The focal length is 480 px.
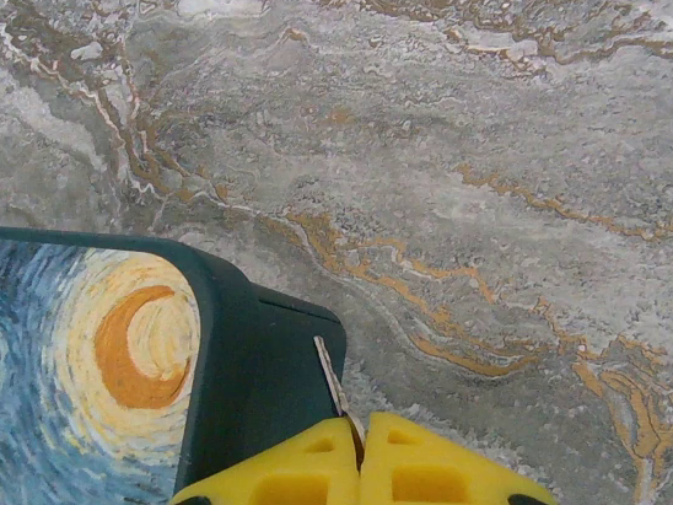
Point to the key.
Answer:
(329, 379)

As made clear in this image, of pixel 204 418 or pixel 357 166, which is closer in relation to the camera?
pixel 204 418

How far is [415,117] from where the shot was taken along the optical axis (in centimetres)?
15.4

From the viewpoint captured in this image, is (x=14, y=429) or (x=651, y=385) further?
(x=651, y=385)

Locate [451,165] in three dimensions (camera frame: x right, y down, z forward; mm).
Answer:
(35, -27, 147)

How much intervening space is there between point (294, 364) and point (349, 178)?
0.249 ft

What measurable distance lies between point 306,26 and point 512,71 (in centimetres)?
7.6

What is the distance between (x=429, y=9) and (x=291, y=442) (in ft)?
0.48

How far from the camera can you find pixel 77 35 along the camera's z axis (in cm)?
21.3

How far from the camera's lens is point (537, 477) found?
121 mm

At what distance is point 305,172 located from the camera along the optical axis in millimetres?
163

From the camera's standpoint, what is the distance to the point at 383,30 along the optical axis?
165mm

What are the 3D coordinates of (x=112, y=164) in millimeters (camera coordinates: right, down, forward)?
(-88, -35, 191)

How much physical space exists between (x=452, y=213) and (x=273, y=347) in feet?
0.25

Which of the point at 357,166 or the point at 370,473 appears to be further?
the point at 357,166

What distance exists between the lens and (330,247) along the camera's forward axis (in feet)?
0.50

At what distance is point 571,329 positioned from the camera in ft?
0.41

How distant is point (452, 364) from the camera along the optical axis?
5.28 inches
